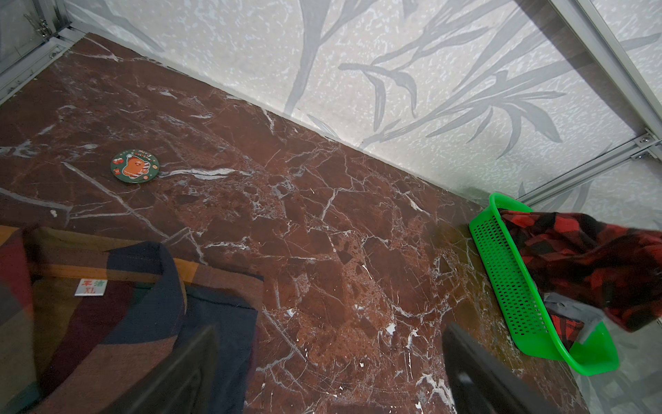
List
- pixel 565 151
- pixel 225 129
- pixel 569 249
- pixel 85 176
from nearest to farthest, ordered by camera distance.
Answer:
pixel 85 176, pixel 225 129, pixel 569 249, pixel 565 151

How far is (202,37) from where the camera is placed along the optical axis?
0.413 metres

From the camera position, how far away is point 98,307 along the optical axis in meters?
0.208

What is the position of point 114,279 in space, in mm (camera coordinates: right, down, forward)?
(-206, 65, 222)

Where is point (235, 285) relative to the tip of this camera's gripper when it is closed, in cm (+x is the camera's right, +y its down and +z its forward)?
(-10.9, 3.6, 17.7)

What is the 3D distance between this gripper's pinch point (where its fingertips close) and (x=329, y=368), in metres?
0.254

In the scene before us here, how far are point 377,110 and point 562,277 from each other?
0.524 metres

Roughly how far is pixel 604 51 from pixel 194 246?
723mm

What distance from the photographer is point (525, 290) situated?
0.487 meters

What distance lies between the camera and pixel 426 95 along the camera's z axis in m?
0.506

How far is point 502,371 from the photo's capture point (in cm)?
6.7

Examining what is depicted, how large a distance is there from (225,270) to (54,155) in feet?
0.768

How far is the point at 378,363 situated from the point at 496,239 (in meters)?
0.422

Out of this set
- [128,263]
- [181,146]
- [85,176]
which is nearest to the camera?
[128,263]

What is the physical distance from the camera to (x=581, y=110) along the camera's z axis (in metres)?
0.534

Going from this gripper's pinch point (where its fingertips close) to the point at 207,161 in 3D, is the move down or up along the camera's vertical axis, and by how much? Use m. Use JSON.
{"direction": "up", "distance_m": 0.115}

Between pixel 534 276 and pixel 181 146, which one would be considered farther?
pixel 534 276

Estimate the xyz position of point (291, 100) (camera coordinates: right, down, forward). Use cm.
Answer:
(-8.5, -21.7, 50.7)

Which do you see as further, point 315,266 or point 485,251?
point 485,251

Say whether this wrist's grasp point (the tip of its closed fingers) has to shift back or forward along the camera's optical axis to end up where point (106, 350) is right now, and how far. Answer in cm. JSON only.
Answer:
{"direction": "forward", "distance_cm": 8.1}

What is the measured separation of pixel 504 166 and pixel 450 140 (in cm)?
22.0

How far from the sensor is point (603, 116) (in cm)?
54.9

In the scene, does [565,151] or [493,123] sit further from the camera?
[565,151]

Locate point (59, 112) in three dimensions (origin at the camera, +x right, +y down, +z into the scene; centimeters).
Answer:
(-34.3, -11.1, 29.3)

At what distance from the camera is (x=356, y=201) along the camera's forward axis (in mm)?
480

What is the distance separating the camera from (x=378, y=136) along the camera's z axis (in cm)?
58.9

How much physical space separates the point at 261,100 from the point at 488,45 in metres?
0.453
